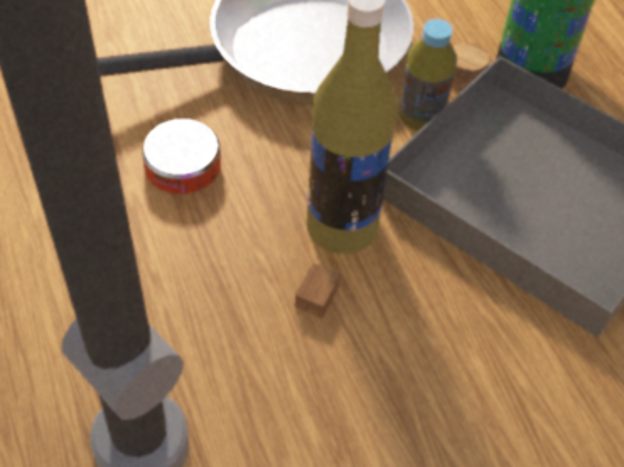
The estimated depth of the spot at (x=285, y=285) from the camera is 99.5 centimetres.
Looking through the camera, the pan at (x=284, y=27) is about 122.5 centimetres away.
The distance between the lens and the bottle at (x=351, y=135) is 88.1 centimetres.
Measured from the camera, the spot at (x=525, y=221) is 105.4 centimetres away.
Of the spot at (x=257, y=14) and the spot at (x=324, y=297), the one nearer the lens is the spot at (x=324, y=297).
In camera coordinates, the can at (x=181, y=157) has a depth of 104.7 centimetres.
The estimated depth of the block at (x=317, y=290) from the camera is 96.7 centimetres.
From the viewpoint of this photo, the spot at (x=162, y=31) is 121.9 centimetres away.
